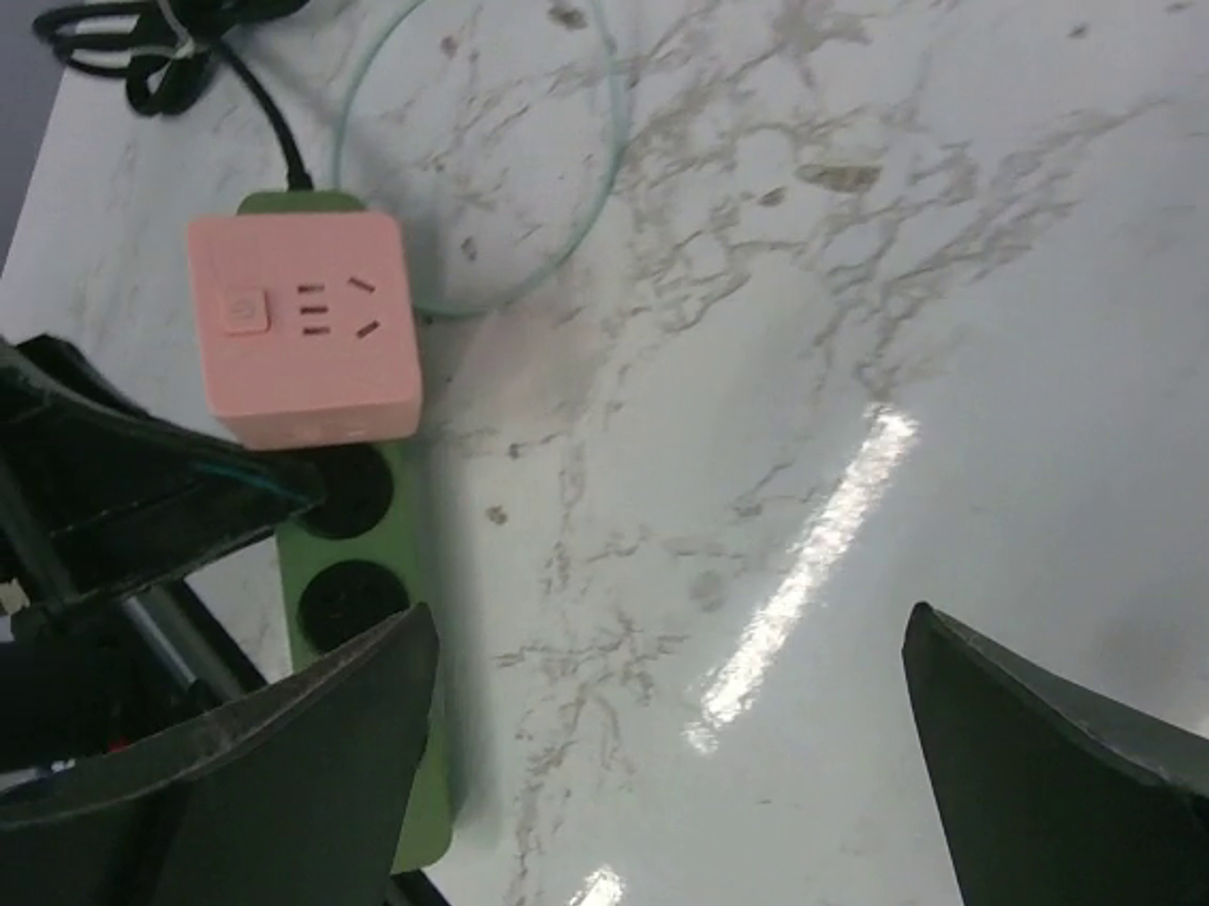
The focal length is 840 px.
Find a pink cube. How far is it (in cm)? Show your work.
Location: (302, 293)
Edge pixels: (295, 215), (317, 445)
Apparent size = sqrt((317 - 295)^2 + (445 - 215)^2) = 231 px
Real size: about 6.9 cm
Distance = focal length * real size / apparent size = 840 * 6.9 / 231 = 25.1 cm
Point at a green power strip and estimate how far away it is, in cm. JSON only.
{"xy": [349, 556], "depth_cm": 29.9}
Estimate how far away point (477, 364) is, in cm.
32.3
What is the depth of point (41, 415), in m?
0.262
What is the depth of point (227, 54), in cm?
37.8
